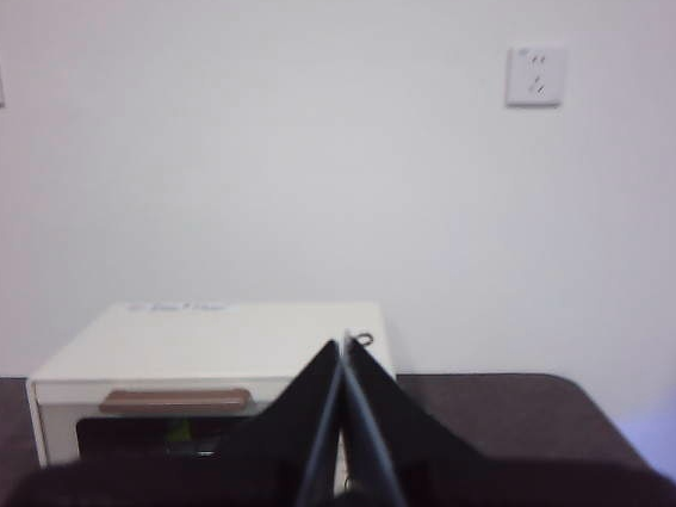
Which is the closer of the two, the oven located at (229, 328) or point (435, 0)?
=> The oven located at (229, 328) is closer to the camera.
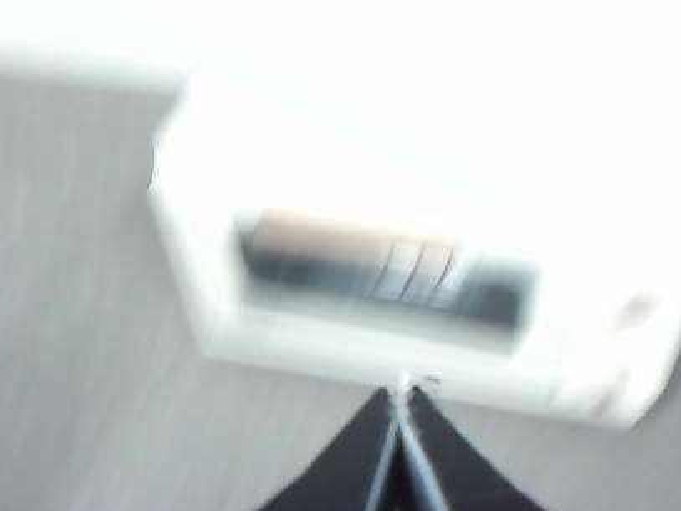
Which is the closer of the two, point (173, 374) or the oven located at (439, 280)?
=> The oven located at (439, 280) is closer to the camera.
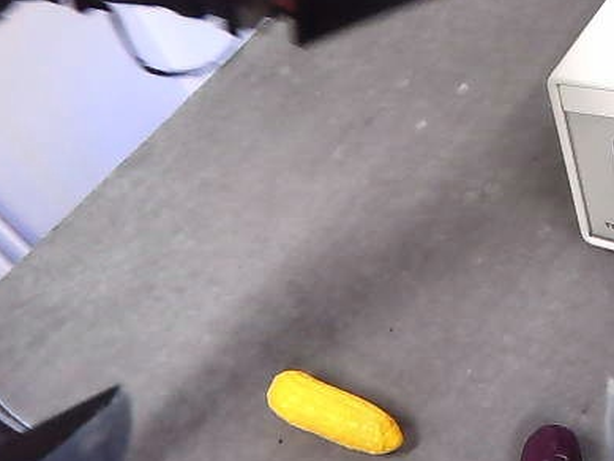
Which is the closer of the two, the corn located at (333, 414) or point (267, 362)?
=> The corn located at (333, 414) is closer to the camera.
